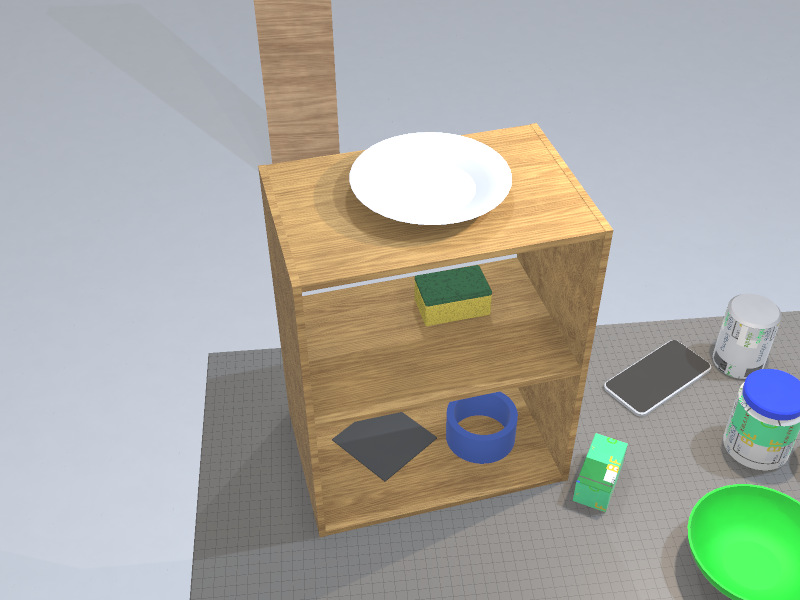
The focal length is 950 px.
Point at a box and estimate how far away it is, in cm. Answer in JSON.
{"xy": [600, 472], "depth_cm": 121.8}
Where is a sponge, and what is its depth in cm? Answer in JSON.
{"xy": [452, 295], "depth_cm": 115.6}
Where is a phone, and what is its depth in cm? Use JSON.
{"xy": [657, 377], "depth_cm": 138.7}
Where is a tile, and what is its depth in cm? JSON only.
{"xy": [385, 442], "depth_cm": 129.6}
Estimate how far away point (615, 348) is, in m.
1.444
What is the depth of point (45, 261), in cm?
301.9
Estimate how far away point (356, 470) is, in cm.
126.4
